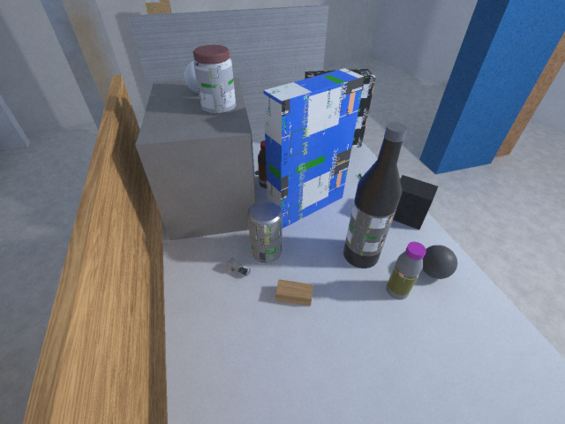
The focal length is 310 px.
Check if the bottle at <406, 271> is closer to camera than the spot at <275, 253>.
Answer: Yes
Check if the spot at <556, 276> is closer to camera than the spot at <412, 283>.
Answer: No
Check if the spot at <450, 174> is closer to camera than the box at <310, 140>.
Answer: No
Check if the spot at <220, 61> is closer to camera than the spot at <222, 423>.
Answer: No
